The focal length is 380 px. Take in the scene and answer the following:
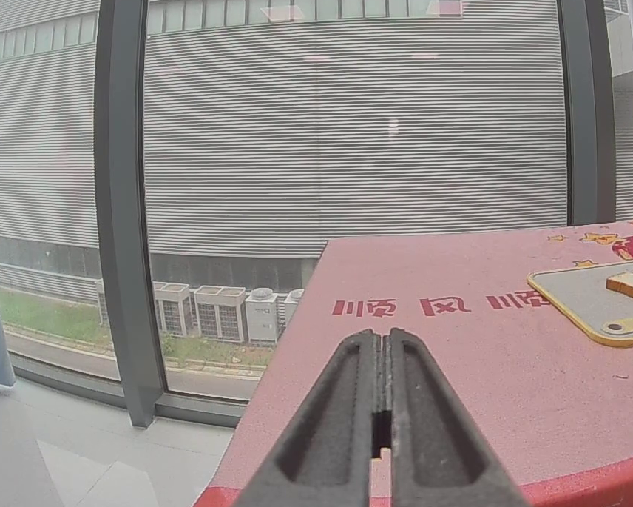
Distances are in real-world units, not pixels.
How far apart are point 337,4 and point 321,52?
16.7 centimetres

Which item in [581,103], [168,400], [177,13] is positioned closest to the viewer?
[581,103]

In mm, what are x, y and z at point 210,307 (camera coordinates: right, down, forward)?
(-365, 194, 1366)

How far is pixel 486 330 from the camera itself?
0.351 m

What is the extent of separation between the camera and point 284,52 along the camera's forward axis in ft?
3.561

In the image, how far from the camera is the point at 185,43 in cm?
112.9

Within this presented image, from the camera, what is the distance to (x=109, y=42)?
1.012m

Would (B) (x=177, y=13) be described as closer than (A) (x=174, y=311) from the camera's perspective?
Yes

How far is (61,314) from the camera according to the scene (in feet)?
4.777

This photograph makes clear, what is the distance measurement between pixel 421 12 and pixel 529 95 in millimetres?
433

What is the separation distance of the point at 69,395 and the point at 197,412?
1.806 ft

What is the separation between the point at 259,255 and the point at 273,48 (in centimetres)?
66.5

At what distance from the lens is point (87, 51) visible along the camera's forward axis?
115.7 cm

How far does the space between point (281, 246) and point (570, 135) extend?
3.239 feet

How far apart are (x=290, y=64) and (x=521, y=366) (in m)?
1.079

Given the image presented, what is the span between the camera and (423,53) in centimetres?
101.8

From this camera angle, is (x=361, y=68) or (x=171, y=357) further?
(x=171, y=357)

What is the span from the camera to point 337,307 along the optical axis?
437 millimetres

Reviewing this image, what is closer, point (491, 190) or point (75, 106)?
point (491, 190)

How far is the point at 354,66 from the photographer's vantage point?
3.487ft

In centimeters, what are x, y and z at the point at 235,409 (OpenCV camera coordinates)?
(-29.1, 56.4, 140.2)

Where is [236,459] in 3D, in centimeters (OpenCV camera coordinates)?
(-4.9, 12.4, 22.9)

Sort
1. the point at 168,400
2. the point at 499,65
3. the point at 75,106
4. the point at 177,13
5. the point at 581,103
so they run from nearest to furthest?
the point at 581,103 → the point at 499,65 → the point at 177,13 → the point at 75,106 → the point at 168,400
